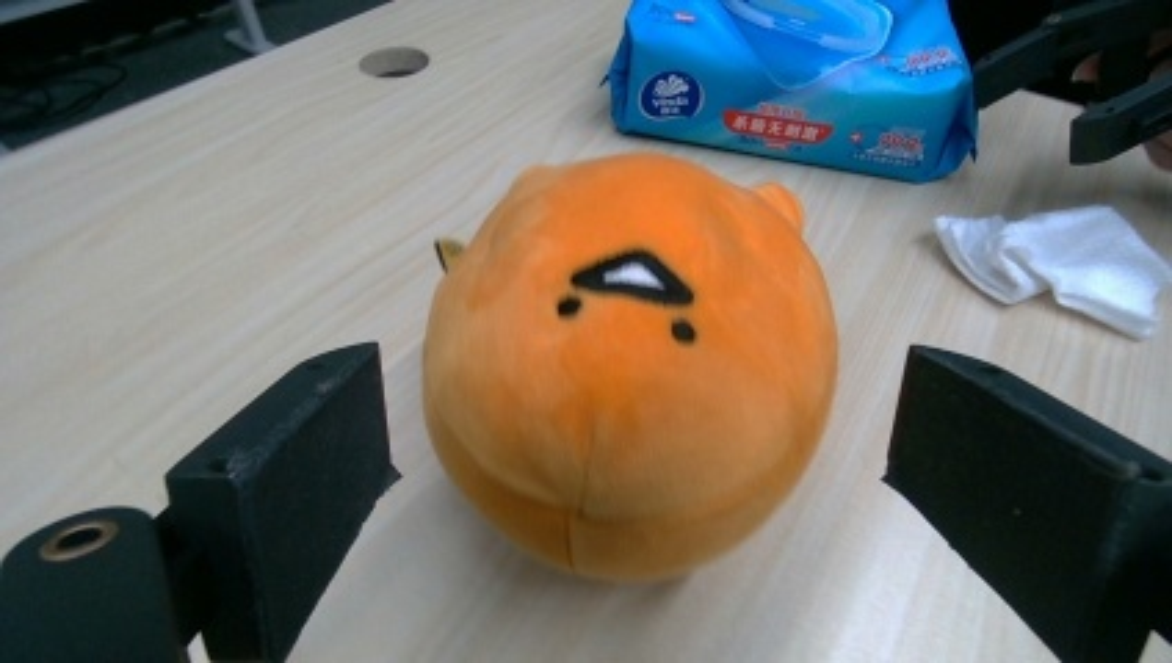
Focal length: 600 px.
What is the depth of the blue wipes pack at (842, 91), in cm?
31.9
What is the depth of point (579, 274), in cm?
13.4
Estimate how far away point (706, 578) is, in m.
0.20
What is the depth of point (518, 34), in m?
0.46
